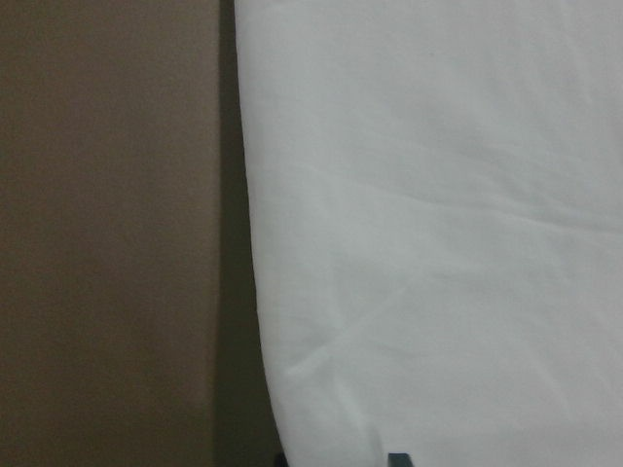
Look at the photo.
range the spot at column 114, row 53 to the spot at column 232, row 269 (centimetres) = 8.6
the spot at column 114, row 53 distance to camera (centimetres) = 15.8
the spot at column 232, row 269 range from camera (centimetres) = 16.1
camera range to the spot at column 553, row 229 (centimetres) = 23.3
